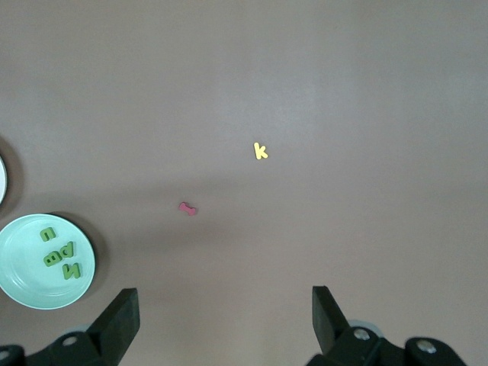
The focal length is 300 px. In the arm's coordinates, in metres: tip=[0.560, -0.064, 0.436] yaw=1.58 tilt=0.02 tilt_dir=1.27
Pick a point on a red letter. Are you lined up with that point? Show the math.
Red letter: at (187, 209)
Where the gripper would land: (234, 187)
Error right in the image: about -0.093 m
Error up in the image: about -0.042 m
Image right, in the arm's axes = (cos(yaw), sin(yaw)) = (cos(1.58), sin(1.58)) = (-0.009, 1.000)
Image up, in the arm's axes = (-sin(yaw), cos(yaw)) = (-1.000, -0.009)
Move = error right * image right + error up * image up = -0.093 * (-0.009, 1.000) + (-0.042) * (-1.000, -0.009) = (0.043, -0.093) m
New position = tip + move = (0.560, -0.064) + (0.043, -0.093) = (0.603, -0.157) m
Distance to move = sqrt(0.043^2 + (-0.093)^2) = 0.102 m
Lined up (within 0.02 m)? 0.102 >= 0.02, so no
